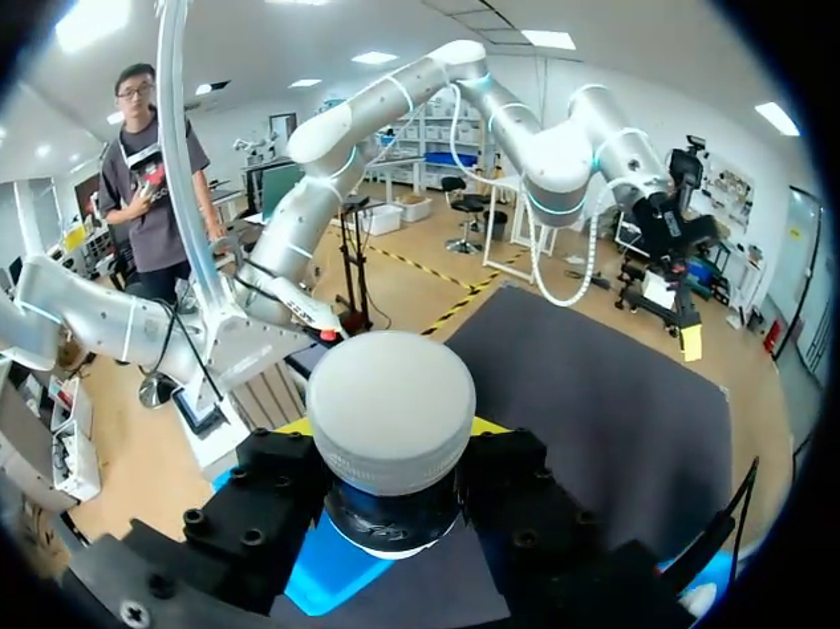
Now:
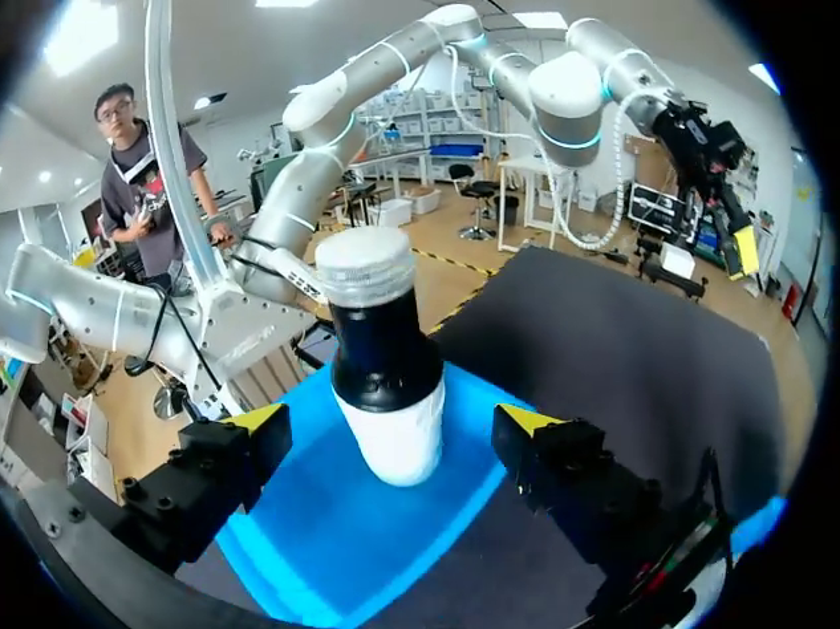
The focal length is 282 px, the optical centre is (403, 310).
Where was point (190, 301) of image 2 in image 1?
[195, 319]
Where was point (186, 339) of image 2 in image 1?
[192, 354]
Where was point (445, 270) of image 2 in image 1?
[429, 281]
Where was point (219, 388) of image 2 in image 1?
[221, 398]
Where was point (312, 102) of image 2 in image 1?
[318, 137]
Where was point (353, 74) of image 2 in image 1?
[359, 108]
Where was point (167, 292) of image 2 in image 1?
[174, 309]
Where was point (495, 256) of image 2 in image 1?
[479, 271]
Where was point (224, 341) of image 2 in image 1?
[227, 358]
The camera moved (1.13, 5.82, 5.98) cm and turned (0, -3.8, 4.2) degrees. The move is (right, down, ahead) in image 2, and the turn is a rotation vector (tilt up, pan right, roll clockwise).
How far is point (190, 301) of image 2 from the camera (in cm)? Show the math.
In image 1: (195, 319)
Lens distortion: too large to triangulate
Depth ≈ 36.7 cm
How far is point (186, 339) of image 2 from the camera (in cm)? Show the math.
In image 1: (192, 354)
Lens distortion: too large to triangulate
Depth ≈ 35.2 cm
